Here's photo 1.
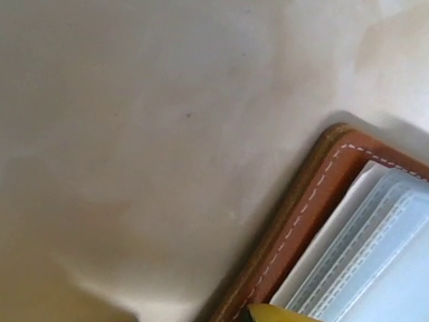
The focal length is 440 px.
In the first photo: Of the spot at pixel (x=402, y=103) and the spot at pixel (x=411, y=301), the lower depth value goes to the spot at pixel (x=402, y=103).
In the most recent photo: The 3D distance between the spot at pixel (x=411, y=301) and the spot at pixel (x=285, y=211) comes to 0.060 m.
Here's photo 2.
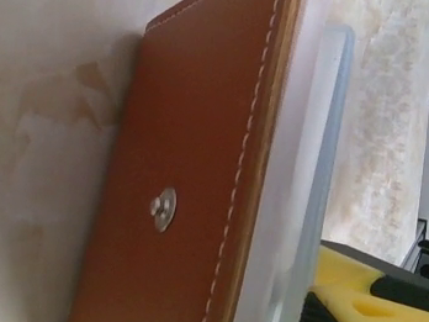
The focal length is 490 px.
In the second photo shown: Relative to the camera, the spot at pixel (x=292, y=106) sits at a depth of 0.090 m.
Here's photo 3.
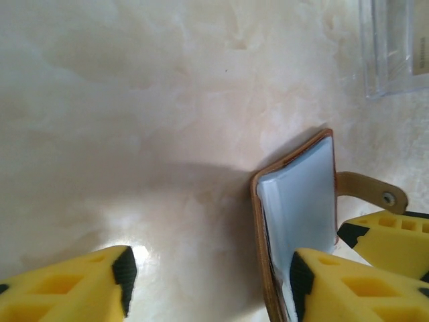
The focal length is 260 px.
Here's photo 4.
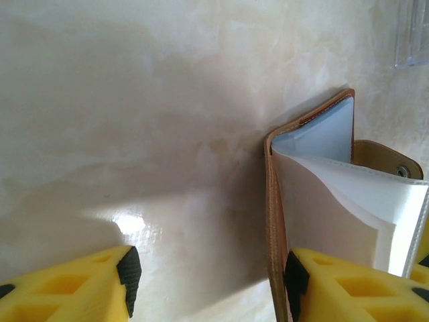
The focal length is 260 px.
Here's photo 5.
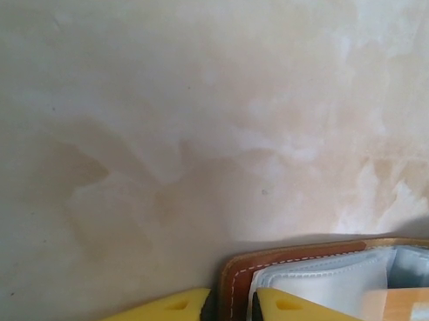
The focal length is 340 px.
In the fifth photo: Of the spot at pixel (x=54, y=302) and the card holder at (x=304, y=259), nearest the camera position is the spot at pixel (x=54, y=302).
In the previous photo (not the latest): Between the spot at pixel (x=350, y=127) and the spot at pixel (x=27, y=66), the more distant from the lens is the spot at pixel (x=350, y=127).
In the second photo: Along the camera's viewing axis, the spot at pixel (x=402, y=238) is 0.616 m out.
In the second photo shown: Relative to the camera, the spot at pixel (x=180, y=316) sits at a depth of 0.093 m.
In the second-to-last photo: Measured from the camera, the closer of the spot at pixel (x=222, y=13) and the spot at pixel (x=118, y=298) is the spot at pixel (x=118, y=298).
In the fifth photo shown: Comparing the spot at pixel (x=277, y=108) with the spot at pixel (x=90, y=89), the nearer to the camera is the spot at pixel (x=90, y=89).
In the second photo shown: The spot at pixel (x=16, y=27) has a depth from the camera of 0.111 m.
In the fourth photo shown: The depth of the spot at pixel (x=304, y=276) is 0.076 m.
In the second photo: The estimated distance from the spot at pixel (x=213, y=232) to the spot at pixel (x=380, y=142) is 0.395 m.
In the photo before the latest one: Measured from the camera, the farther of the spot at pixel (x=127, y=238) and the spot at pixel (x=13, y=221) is the spot at pixel (x=127, y=238).
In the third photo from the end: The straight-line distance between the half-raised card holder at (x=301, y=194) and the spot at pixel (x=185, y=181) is 0.082 m.
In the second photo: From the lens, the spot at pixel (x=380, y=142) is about 0.456 m away.
